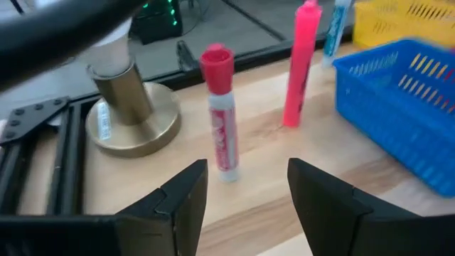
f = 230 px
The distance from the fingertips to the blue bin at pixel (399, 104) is 15 cm.
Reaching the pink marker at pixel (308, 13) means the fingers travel 5 cm to the right, 8 cm up and 9 cm forward.
